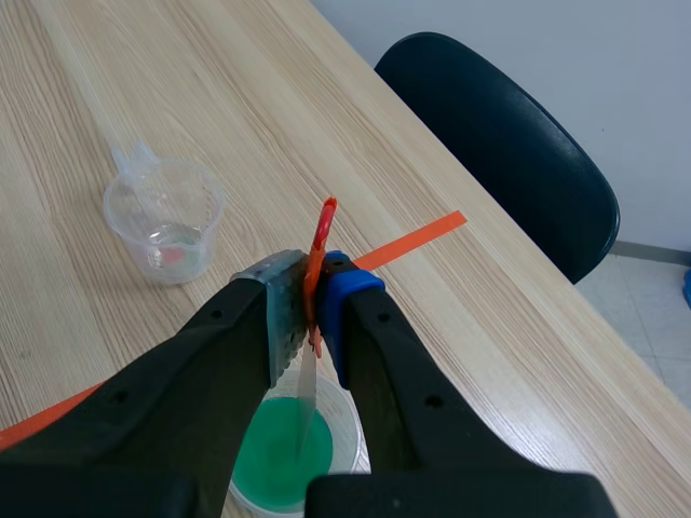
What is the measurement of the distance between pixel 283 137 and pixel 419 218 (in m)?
0.20

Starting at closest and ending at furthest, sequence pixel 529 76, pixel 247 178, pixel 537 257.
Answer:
pixel 247 178 < pixel 537 257 < pixel 529 76

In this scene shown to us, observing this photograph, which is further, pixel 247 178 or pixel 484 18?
pixel 484 18

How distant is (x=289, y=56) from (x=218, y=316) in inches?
24.13

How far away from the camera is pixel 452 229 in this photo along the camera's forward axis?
51.6 cm

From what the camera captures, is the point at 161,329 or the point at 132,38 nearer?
the point at 161,329

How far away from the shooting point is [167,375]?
0.227ft

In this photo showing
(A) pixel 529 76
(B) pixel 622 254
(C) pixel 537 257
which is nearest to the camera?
(C) pixel 537 257

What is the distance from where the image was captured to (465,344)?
1.433ft

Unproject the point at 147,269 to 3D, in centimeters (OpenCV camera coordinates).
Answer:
(-17.9, 1.1, 36.8)

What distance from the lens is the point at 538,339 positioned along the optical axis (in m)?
0.46

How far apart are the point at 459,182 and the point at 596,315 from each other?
0.23 meters

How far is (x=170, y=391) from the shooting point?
6.7 centimetres

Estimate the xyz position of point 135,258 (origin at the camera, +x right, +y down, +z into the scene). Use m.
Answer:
(-0.185, 0.002, 0.360)

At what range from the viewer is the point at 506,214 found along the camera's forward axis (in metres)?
0.55

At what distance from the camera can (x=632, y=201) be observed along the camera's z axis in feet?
4.33

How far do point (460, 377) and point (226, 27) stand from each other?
58.0cm

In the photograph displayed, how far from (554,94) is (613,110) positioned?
0.17 meters

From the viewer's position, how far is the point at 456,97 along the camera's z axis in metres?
0.60

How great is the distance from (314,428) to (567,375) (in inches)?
11.05

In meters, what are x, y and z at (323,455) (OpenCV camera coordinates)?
(-0.023, 0.158, 0.332)

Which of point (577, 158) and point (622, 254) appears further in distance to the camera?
point (622, 254)

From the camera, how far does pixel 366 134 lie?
0.57 metres
